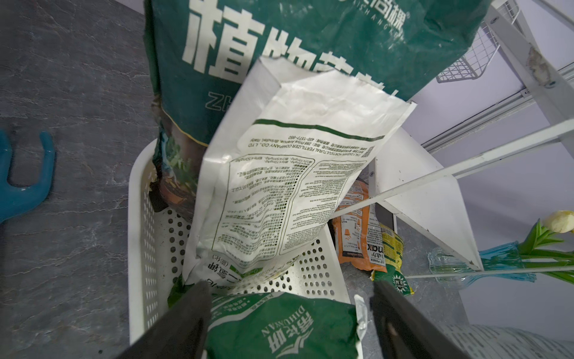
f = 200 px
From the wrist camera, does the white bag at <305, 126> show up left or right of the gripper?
right
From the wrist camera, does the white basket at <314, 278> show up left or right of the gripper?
right
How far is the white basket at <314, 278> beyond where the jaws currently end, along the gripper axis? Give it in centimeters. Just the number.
15.6
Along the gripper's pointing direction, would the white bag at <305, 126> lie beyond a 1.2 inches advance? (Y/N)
Y
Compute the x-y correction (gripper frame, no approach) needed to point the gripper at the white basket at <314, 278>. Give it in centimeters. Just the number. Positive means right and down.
3.9, 19.2
